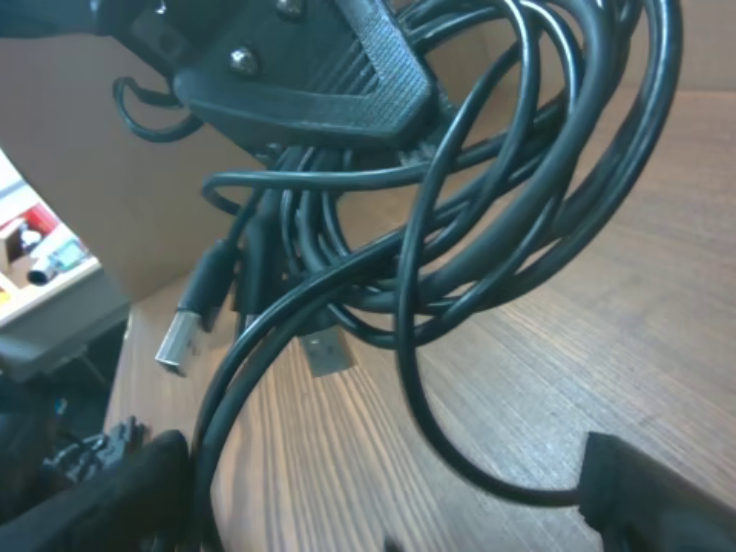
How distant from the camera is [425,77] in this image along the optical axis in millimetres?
110

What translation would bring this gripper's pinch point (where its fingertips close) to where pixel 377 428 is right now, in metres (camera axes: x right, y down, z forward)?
(0.003, 0.081, 0.281)

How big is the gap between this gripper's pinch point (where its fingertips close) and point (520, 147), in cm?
6.6

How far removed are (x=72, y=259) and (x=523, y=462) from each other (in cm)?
187.1

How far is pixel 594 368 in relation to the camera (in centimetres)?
32.5

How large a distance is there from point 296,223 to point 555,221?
2.69 inches

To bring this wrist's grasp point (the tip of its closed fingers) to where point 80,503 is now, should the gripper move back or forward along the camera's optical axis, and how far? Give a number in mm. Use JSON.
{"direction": "back", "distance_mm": 30}

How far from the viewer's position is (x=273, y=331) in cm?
10.7

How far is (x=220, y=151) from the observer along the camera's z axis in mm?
808

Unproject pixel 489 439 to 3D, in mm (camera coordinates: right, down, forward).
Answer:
(80, 107, 321)

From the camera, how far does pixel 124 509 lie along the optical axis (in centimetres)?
7.2

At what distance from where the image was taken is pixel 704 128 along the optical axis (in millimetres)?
484

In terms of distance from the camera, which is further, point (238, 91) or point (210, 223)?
point (210, 223)

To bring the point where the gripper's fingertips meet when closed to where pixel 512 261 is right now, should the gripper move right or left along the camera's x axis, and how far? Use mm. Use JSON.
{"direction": "right", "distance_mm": 23}

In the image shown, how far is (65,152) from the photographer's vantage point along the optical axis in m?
0.757

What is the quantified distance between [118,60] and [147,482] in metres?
0.795

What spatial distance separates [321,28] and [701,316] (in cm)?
30.9

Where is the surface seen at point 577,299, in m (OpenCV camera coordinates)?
(0.164, 0.019, 0.381)

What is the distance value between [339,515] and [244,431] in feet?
0.501

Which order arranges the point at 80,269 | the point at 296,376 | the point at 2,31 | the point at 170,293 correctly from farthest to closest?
1. the point at 80,269
2. the point at 170,293
3. the point at 296,376
4. the point at 2,31

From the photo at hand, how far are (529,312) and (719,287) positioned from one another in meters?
0.133

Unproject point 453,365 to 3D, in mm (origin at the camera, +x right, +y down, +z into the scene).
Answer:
(68, 71, 389)

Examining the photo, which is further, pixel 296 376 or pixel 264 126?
pixel 296 376

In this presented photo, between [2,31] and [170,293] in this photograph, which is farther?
[170,293]

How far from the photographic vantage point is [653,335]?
1.054 feet

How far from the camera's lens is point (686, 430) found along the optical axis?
26.3cm

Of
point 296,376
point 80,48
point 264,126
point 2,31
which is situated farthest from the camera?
point 80,48
